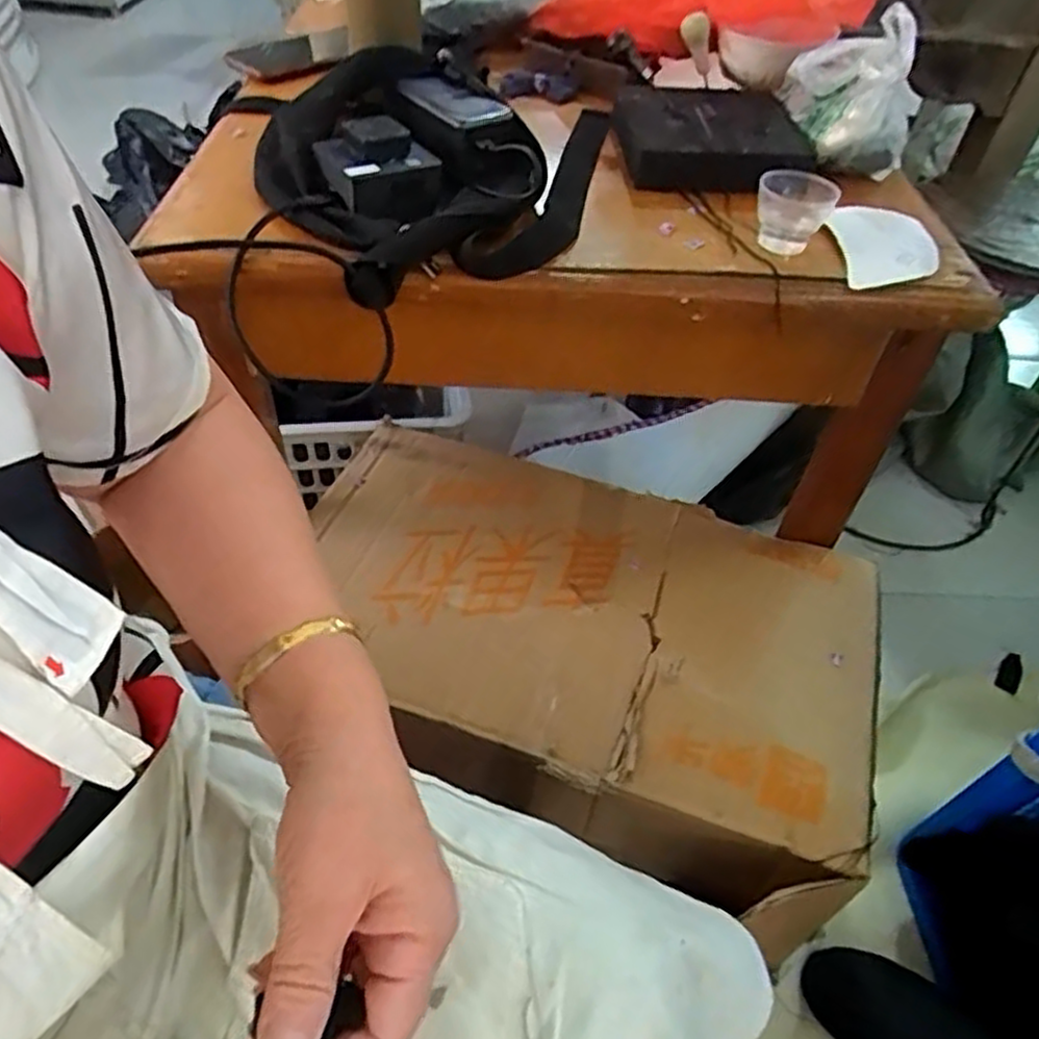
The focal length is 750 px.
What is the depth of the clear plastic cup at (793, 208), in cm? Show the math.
Endpoints: (793, 169), (793, 256)
Actual span ~ 6.3 cm
Apparent span = 256 - 169 = 87 px
Distance from the camera = focal length * actual span / apparent span = 750 * 6.3 / 87 = 54.3 cm
